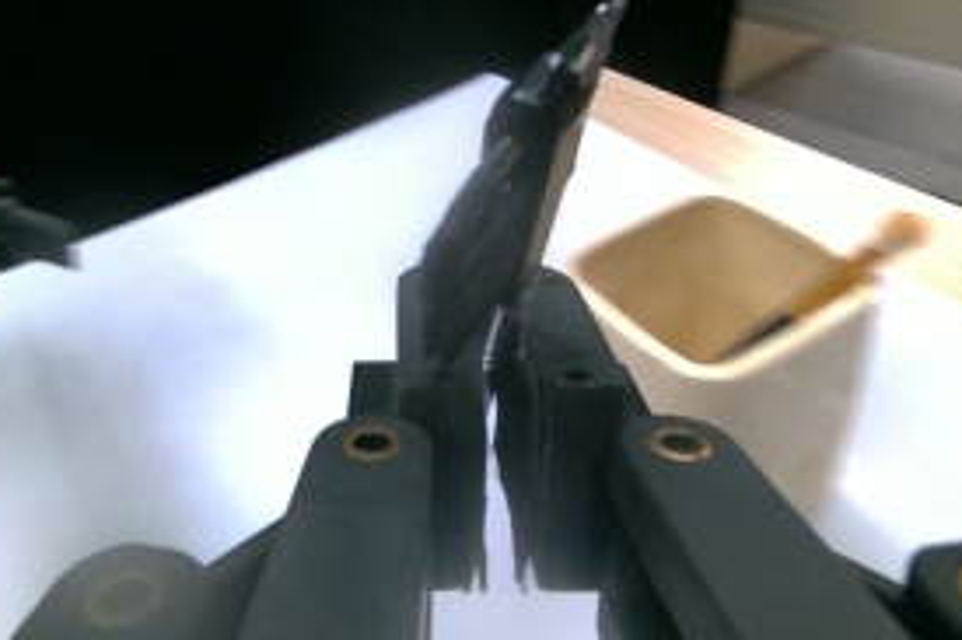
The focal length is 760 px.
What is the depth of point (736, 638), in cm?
4.9
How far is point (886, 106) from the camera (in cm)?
166.8
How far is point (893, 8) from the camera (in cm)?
134.7
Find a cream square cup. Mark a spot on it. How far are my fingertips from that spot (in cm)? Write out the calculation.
Where the fingertips would meet: pixel (471, 333), depth: about 11.2 cm
Cream square cup: pixel (687, 278), depth: about 30.6 cm
Ahead = object depth - fingertip depth = 30.6 - 11.2 = 19.4 cm
Right of the fingertips: about 10.3 cm
Down from the fingertips: about -0.8 cm
Distance = sqrt(ahead^2 + right^2 + down^2) = sqrt(19.4^2 + 10.3^2 + (-0.8)^2) = 22.0 cm
